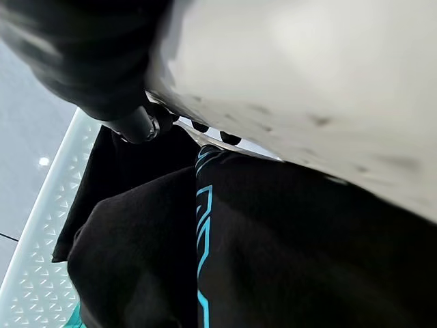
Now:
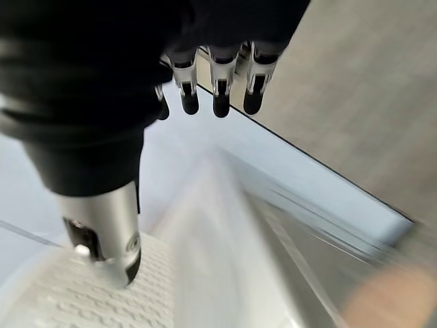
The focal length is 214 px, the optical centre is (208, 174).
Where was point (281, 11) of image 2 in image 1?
moved
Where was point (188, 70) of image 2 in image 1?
moved
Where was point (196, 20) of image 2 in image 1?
on the gripper
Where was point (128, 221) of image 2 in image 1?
on the gripper
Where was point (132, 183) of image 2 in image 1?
on the gripper
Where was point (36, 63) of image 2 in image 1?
on the gripper
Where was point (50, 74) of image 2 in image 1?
on the gripper
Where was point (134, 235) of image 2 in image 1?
on the gripper
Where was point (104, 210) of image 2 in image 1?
moved
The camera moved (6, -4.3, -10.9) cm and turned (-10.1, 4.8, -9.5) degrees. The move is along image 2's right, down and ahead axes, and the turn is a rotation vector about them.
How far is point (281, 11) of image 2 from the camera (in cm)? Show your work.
In image 1: it moved, so can't triangulate
Depth by eye: about 6.8 cm
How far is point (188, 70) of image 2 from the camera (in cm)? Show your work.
In image 1: it moved, so can't triangulate
Depth by eye: about 14.0 cm
